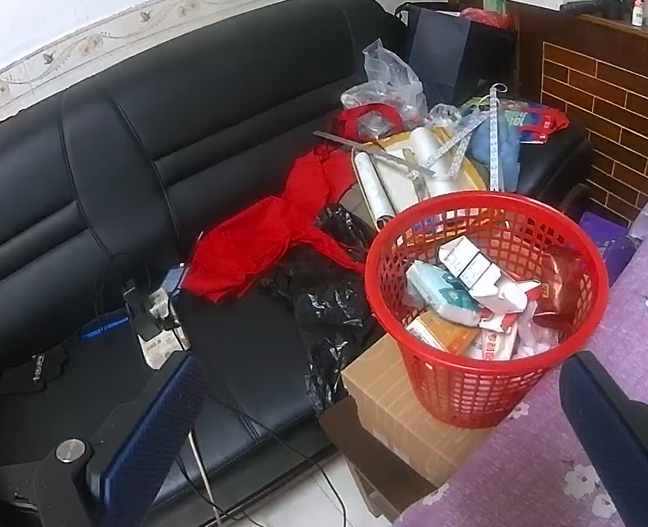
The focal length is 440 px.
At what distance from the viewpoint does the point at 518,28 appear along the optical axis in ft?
3.518

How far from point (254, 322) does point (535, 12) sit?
3.587ft

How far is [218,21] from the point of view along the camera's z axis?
3.543 feet

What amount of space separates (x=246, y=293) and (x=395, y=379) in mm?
488

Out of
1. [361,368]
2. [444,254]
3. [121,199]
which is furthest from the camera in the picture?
[121,199]

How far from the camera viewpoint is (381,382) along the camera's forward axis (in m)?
0.484

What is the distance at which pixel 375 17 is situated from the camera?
1.127 meters

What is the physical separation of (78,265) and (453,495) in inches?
36.66

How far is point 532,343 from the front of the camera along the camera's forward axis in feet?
1.121

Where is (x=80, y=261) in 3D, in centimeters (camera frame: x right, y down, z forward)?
(-56.6, 0.5, 90.5)

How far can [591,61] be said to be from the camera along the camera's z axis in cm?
89.5

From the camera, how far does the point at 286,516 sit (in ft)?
3.014

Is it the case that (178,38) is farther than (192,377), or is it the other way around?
(178,38)

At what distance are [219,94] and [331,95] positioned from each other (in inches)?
12.14

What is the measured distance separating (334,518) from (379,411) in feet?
1.966

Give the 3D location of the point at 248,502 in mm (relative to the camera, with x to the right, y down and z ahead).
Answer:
(-164, 475, 777)

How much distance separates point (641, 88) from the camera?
2.616ft

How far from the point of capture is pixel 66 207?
0.887 m

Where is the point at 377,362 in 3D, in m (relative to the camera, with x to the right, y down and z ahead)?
(0.061, 0.116, 0.502)

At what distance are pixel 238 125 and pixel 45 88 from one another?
1.870ft

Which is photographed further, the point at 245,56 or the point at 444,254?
the point at 245,56

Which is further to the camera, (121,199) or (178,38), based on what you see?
(178,38)

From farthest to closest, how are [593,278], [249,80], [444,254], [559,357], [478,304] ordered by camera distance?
[249,80]
[444,254]
[478,304]
[593,278]
[559,357]
